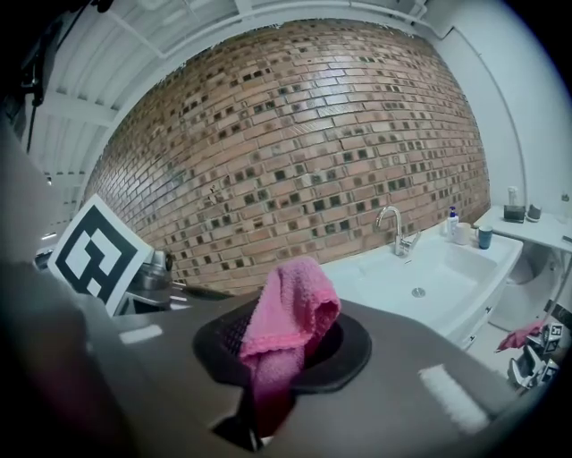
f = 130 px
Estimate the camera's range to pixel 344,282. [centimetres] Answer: 51.1 cm from the camera.
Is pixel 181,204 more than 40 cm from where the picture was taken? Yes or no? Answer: yes
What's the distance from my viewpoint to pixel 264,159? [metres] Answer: 0.551 m from the camera.
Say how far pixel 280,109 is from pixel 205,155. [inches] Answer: They're about 16.3 in apart.
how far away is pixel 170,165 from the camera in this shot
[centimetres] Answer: That's 57.0 cm.
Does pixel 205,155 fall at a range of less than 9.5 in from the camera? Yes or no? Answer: no
